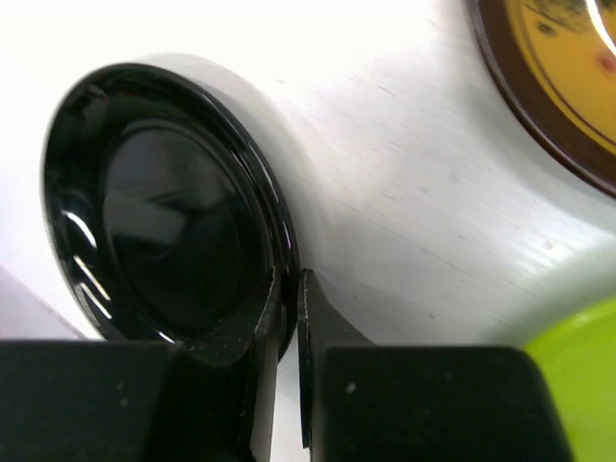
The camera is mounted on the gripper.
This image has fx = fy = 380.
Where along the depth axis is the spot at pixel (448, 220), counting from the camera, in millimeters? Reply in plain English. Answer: The distance from the camera to the spot at pixel (448, 220) is 123 millimeters.
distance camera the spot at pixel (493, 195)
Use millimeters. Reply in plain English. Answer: From the viewpoint of this photo, the spot at pixel (493, 195) is 114 millimeters away.
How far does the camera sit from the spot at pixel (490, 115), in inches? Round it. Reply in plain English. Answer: The spot at pixel (490, 115) appears at a camera distance of 4 inches.
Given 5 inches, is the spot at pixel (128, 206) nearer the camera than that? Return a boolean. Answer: False
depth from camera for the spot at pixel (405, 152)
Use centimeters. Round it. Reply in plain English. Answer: The camera sees the spot at pixel (405, 152) at a depth of 12 centimeters.
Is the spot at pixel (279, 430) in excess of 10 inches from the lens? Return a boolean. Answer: False
